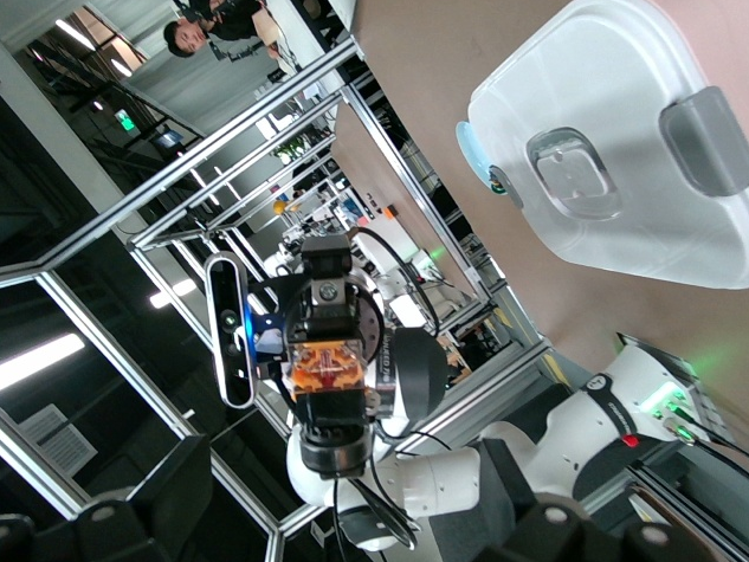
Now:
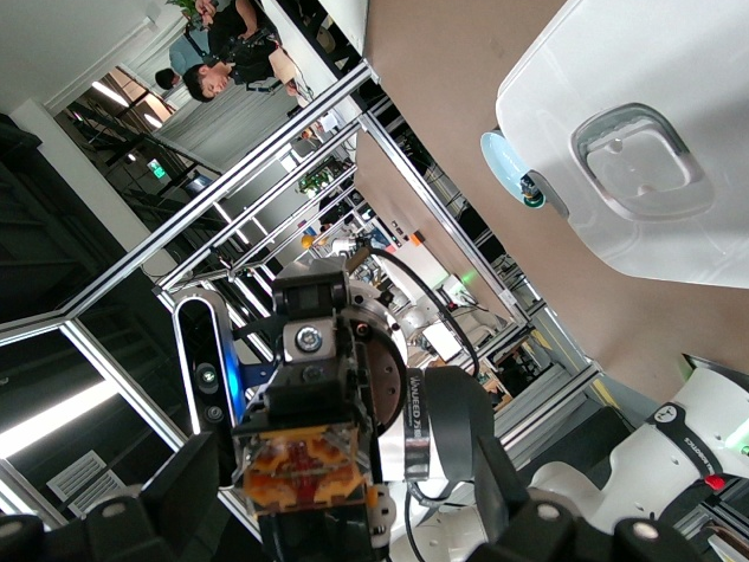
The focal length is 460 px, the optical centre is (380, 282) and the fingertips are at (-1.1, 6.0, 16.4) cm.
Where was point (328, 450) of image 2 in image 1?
[344, 356]
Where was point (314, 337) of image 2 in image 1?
[331, 290]
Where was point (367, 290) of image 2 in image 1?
[354, 260]
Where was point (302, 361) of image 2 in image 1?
[324, 305]
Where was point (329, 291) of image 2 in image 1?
[340, 260]
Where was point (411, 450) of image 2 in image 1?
[380, 392]
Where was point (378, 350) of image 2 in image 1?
[364, 306]
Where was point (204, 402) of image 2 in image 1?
[225, 341]
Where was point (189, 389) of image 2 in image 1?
[215, 329]
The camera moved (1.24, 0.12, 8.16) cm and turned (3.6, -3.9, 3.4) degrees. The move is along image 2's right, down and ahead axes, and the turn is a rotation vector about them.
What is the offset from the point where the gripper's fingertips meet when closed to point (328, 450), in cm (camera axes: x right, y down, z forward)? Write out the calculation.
Match in image 1: (344, 356)
Lens distortion: small
With the camera's turn undone = (344, 356) rotated by (-3.6, 3.9, -3.4) degrees = (380, 387)
Shift in y = 387 - 450 = -63 px
Pixels from centre = 387 - 282 = 105 px
Depth = (focal length * move down - pixels from centre * move ahead) / shift = (460 * 0.12 - 105 * 8.16) / (-63) = (55.2 - 856.8) / (-63) = -801.6 / (-63) = 12.7 cm
Right of the camera = (x - centre x) * depth / focal length = (328 - 380) * 12.7 / 460 = -1.4 cm
Down from the camera = (y - centre y) * depth / focal length = (450 - 282) * 12.7 / 460 = 4.6 cm
From the fingertips = (right, down, depth) - fingertips = (-1.4, 4.6, 12.7) - (-1.1, 6.0, 16.4) = (-0.3, -1.4, -3.7) cm
Between the fingers? maybe
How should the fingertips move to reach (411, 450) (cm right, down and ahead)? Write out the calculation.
Match in image 1: (380, 392)
Lens distortion: small
With the camera's turn undone = (380, 392) rotated by (-3.6, 3.9, -3.4) degrees = (419, 422)
Shift in y = 422 - 450 = -28 px
Pixels from centre = 422 - 282 = 140 px
Depth = (focal length * move down - pixels from centre * move ahead) / shift = (460 * 0.12 - 140 * 8.16) / (-28) = (55.2 - 1142.4) / (-28) = -1087.2 / (-28) = 38.8 cm
Right of the camera = (x - centre x) * depth / focal length = (411 - 380) * 38.8 / 460 = 2.6 cm
Down from the camera = (y - centre y) * depth / focal length = (450 - 282) * 38.8 / 460 = 14.2 cm
From the fingertips = (right, down, depth) - fingertips = (2.6, 14.2, 38.8) - (-1.1, 6.0, 16.4) = (3.7, 8.2, 22.4) cm
Between the fingers? no
